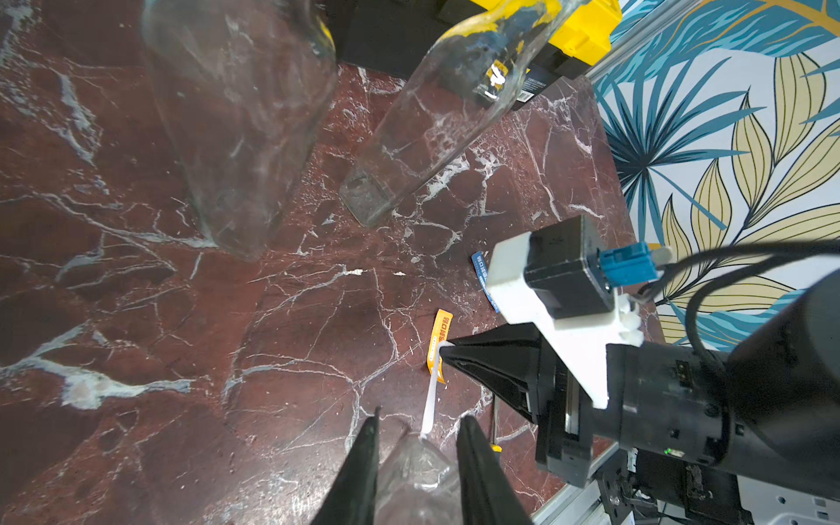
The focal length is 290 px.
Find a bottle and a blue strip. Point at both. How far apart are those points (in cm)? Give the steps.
Bottle: pixel (462, 88), depth: about 16.6 cm
Blue strip: pixel (479, 265), depth: about 40.0 cm
Gap in the image plane: about 11.2 cm
Depth gap = 40.0 - 16.6 = 23.4 cm
Straight-line distance = sqrt(gap in the image plane^2 + depth gap^2) = sqrt(11.2^2 + 23.4^2) = 25.9 cm
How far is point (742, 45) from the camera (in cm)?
55.8
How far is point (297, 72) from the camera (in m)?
0.10
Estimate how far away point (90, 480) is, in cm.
18.5
